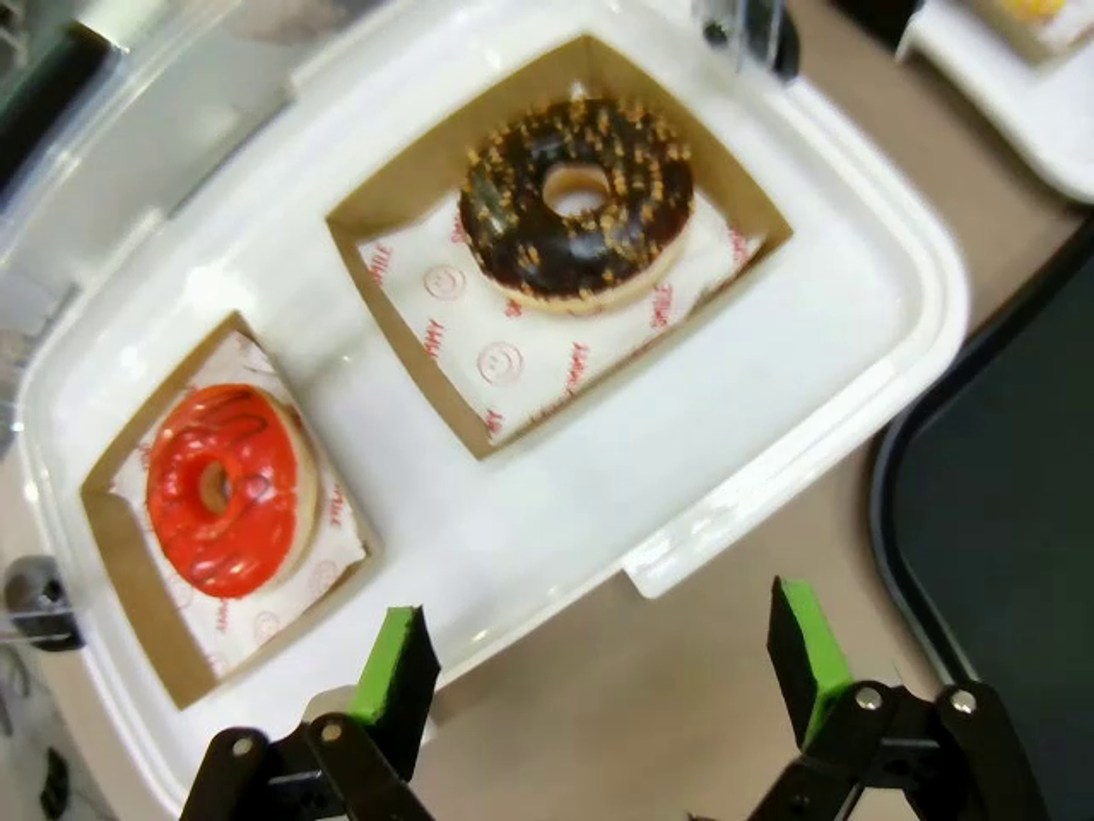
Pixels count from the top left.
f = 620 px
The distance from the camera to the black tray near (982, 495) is 0.210m.
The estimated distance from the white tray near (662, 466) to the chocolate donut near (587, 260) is 0.083m.
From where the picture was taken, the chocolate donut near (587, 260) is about 0.215m away.
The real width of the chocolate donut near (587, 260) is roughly 0.089m.
